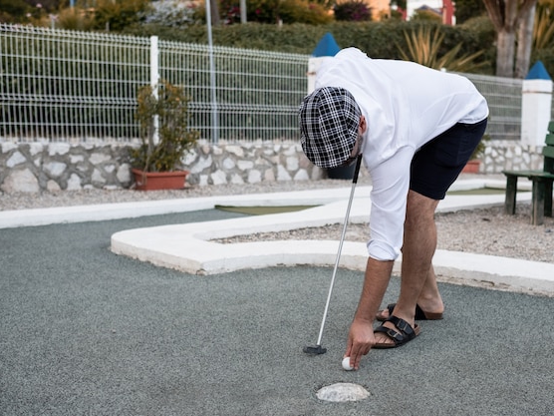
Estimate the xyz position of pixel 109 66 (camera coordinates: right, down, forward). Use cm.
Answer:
(-223, -188, 991)

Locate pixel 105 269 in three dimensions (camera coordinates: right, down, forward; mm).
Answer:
(-1199, 431, 5216)

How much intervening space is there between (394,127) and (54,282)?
2.77 m

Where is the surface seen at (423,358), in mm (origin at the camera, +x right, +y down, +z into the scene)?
(658, 673, 3364)

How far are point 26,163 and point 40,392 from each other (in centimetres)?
702

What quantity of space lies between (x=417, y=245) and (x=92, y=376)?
5.18ft

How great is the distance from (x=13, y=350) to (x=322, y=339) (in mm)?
1441

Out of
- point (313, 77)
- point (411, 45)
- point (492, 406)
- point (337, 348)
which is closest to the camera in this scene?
point (492, 406)

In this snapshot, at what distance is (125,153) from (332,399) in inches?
310

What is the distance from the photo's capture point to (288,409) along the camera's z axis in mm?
2768

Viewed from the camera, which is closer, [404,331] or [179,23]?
[404,331]

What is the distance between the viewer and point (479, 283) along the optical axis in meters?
4.75

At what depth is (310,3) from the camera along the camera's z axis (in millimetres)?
24765

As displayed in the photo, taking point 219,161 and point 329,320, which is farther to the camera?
point 219,161

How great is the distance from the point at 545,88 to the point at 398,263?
37.8 ft

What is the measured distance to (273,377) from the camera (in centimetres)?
310

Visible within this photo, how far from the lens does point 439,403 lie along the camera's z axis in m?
2.84

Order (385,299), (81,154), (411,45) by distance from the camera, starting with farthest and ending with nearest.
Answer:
1. (411,45)
2. (81,154)
3. (385,299)

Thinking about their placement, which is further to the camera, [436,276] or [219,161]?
[219,161]

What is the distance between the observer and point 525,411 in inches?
109

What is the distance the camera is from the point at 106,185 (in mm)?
10176

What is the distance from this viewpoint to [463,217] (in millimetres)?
7856

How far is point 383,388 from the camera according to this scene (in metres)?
2.99
